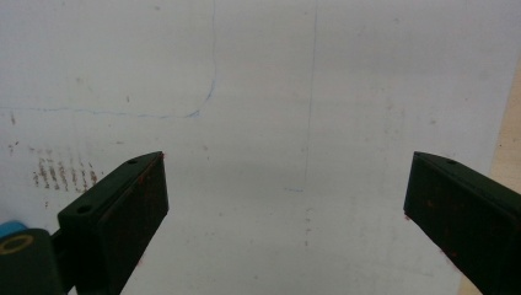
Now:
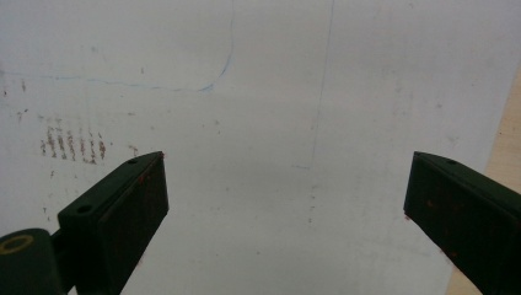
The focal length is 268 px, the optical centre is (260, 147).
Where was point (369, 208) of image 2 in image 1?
[366, 229]
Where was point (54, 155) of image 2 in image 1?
[47, 186]
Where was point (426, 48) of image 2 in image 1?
[416, 63]
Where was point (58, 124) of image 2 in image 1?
[49, 156]
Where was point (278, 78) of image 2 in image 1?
[264, 100]
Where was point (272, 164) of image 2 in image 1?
[264, 187]
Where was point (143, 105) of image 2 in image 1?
[130, 133]
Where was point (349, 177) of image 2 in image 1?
[344, 198]
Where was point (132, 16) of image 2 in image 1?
[114, 45]
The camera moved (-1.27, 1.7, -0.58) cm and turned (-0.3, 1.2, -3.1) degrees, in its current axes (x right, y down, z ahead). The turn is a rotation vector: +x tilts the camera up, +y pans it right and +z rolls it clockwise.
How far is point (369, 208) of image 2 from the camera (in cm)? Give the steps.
In image 1: (366, 229)
Lens distortion: small
Without the rotation = (366, 229) rotated by (0.3, -1.2, 3.1) degrees = (355, 232)
Parallax in y = 232 − 208 = 24 px
Pixels from centre = 232 − 147 = 85 px
Depth = (focal length × move down − pixels from centre × move ahead) ÷ parallax = (268 × 1.7 − 85 × (-0.58)) ÷ 24 = (455.6 − (-49.3)) ÷ 24 = 504.9 ÷ 24 = 21.0 cm
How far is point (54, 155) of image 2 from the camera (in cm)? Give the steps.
In image 1: (47, 186)
Lens distortion: small
Without the rotation = (47, 186) rotated by (0.3, -1.2, 3.1) degrees = (36, 173)
Parallax in x = 36 − 54 = -18 px
Pixels from centre = 36 − 260 = -224 px
Depth = (focal length × move right − pixels from centre × move ahead) ÷ parallax = (268 × (-1.27) − (-224) × (-0.58)) ÷ (-18) = (-340.36 − 129.92) ÷ (-18) = -470.28 ÷ (-18) = 26.1 cm
